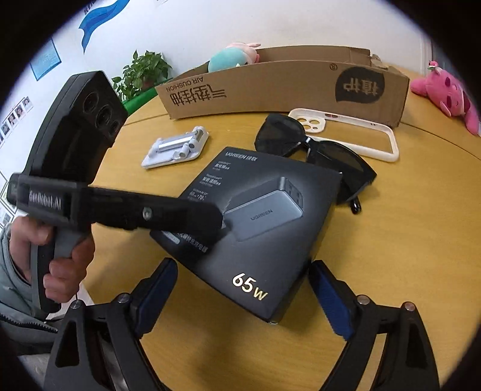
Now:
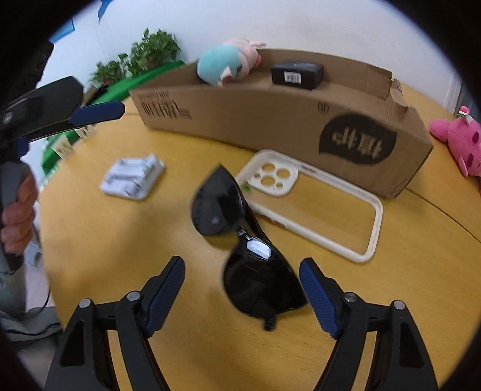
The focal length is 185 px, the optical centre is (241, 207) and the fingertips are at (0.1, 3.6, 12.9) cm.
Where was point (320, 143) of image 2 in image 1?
[336, 94]
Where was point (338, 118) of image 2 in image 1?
[344, 72]
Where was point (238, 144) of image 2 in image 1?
[268, 110]
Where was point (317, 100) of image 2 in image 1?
[328, 62]
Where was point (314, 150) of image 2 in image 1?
[332, 101]
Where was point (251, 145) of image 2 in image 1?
[282, 108]
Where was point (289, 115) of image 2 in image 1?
[310, 77]
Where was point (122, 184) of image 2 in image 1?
[170, 153]
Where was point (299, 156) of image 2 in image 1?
[322, 109]
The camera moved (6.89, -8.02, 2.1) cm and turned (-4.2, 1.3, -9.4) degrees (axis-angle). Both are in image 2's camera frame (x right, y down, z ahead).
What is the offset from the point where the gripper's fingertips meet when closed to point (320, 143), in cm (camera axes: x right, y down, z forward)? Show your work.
Same point in image 1: (336, 94)
Lens distortion: too large to triangulate
Estimated depth ~ 15.6 cm
Right of the camera ~ 7.4 cm
Down from the camera ~ -6.0 cm
Offset = (right, down, depth) - fingertips = (7.4, -6.0, 15.6) - (0.1, 3.6, 12.9) = (7.3, -9.6, 2.7) cm
Between the fingers? no
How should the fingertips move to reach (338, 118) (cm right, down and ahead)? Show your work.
Same point in image 1: (344, 72)
Lens distortion: too large to triangulate
Estimated depth ~ 12.4 cm
Right of the camera ~ 7.9 cm
Down from the camera ~ -7.3 cm
Offset = (right, down, depth) - fingertips = (7.9, -7.3, 12.4) - (0.1, 3.6, 12.9) = (7.8, -10.9, -0.5) cm
Between the fingers? no
